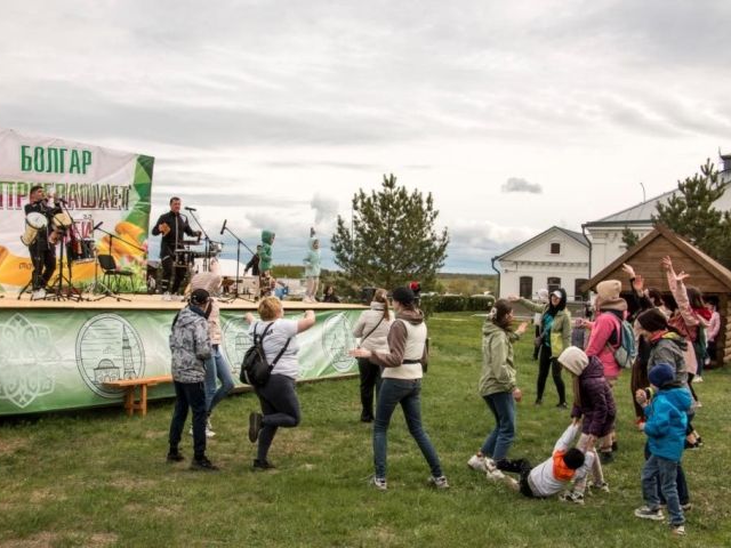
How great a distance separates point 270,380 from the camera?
7.52 meters

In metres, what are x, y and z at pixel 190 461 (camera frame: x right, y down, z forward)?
(-1.95, 2.09, 8.21)

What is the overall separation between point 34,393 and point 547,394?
27.3 feet

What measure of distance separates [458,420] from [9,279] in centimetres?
1129

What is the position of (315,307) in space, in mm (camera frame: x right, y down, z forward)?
(-984, 669, 14609)

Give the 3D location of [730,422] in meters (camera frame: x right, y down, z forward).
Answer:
(5.49, 2.24, 11.00)

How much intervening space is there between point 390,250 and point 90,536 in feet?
67.1

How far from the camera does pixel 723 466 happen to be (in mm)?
8287

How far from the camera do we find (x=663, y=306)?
1074 centimetres

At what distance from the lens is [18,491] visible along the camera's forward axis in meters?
7.06

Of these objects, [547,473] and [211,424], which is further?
[211,424]

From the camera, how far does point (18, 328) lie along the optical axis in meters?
9.54

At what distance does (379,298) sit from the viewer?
8.73 metres

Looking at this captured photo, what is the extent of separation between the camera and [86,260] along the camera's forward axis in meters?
17.6

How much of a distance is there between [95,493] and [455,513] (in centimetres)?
336

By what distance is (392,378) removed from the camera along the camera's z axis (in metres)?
6.90

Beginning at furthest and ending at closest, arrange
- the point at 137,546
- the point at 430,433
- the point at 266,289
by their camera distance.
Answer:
the point at 266,289
the point at 430,433
the point at 137,546

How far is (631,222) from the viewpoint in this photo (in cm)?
4639

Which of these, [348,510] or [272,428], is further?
[272,428]

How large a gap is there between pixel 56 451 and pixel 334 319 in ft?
22.2

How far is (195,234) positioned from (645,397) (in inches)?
412

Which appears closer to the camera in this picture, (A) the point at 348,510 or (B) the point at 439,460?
(A) the point at 348,510

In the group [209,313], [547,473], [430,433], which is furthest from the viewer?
[430,433]
